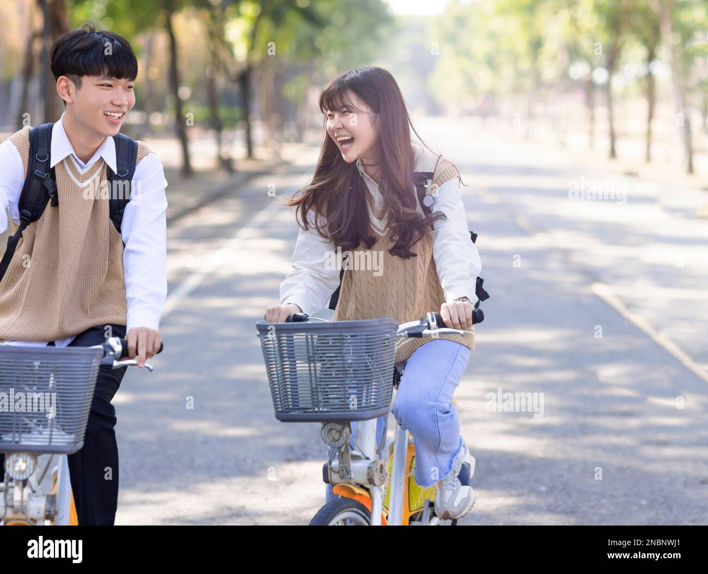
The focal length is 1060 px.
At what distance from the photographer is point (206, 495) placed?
204 inches

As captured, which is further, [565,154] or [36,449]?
[565,154]

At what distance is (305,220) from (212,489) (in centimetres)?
219

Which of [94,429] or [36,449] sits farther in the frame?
[94,429]

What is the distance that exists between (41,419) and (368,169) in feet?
4.68

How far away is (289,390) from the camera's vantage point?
2879mm

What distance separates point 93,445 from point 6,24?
58.9m

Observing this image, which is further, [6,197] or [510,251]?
[510,251]

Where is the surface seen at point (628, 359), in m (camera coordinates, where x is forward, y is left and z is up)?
(8.19, -2.12, -0.56)

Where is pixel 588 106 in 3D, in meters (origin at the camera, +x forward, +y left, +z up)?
(48.84, -10.79, 8.31)

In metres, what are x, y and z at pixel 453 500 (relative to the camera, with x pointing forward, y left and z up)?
(3.68, -0.34, -0.74)

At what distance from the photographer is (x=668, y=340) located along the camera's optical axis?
8.89m

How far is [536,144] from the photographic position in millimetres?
60344

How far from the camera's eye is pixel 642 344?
343 inches

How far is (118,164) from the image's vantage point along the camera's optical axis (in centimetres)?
320

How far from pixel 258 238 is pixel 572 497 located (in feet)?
37.8

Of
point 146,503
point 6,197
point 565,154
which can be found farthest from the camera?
point 565,154

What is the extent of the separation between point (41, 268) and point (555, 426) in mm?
4035

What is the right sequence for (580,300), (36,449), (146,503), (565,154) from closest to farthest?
(36,449) < (146,503) < (580,300) < (565,154)

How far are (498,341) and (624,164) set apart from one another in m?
29.1

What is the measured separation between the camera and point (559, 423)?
21.2 ft

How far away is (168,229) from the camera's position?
1752cm

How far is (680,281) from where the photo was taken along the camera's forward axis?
12031 millimetres
